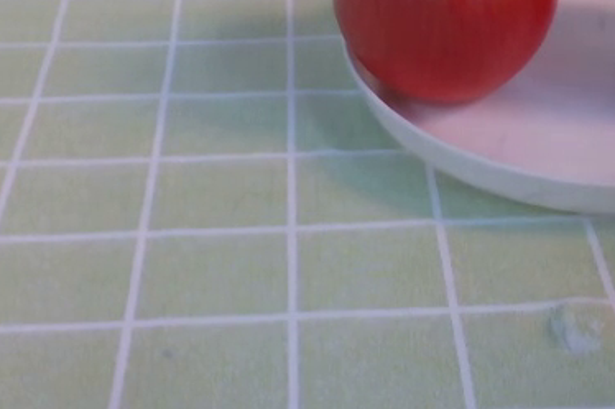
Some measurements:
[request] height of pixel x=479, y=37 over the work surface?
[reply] 4.3 cm
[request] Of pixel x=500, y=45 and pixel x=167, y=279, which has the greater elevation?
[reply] pixel x=500, y=45
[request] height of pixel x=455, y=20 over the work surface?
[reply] 5.0 cm
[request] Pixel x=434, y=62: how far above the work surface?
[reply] 3.4 cm
